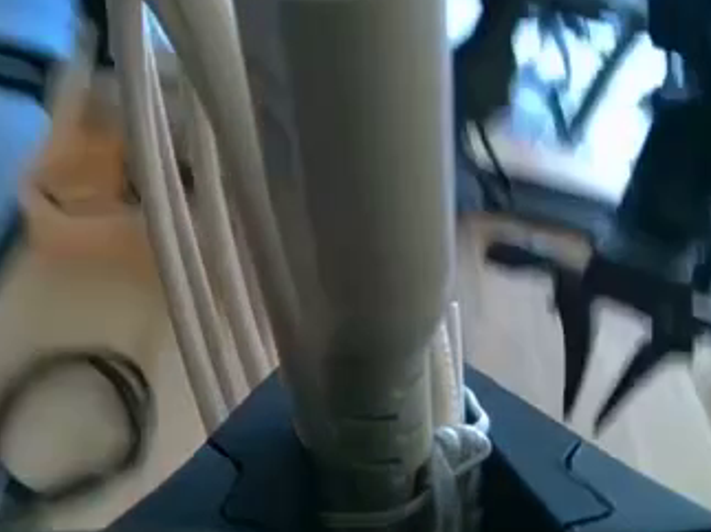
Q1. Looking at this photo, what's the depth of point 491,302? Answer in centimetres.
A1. 70cm.

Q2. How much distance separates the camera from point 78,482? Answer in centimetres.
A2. 44cm.

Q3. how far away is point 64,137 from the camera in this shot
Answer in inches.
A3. 24in.

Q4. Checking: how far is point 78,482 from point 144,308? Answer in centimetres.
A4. 16cm.

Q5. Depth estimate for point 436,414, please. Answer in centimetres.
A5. 8cm.

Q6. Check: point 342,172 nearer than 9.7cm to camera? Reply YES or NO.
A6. YES.

